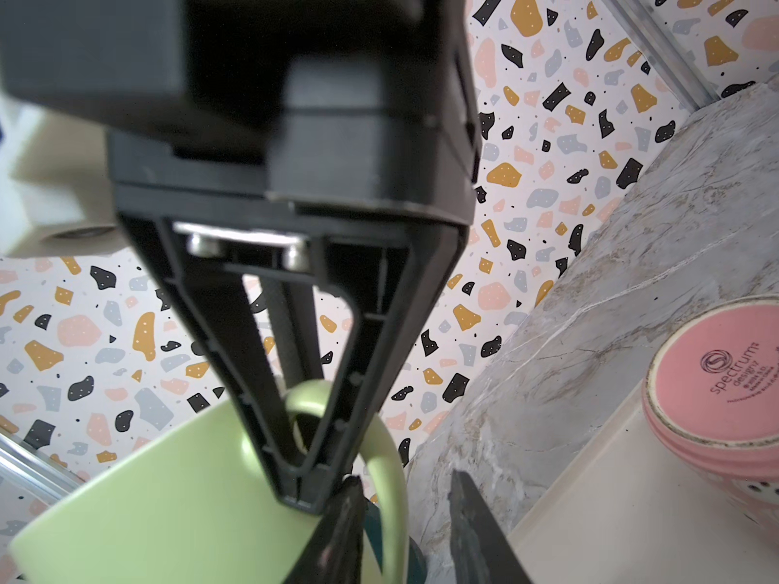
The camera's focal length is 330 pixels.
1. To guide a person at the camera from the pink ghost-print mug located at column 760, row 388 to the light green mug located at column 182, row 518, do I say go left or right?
left
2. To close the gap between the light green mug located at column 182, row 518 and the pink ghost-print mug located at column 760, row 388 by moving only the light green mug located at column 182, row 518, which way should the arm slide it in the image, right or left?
right
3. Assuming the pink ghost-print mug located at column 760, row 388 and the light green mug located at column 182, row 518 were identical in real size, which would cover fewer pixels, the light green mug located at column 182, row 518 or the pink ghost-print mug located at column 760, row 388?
the pink ghost-print mug
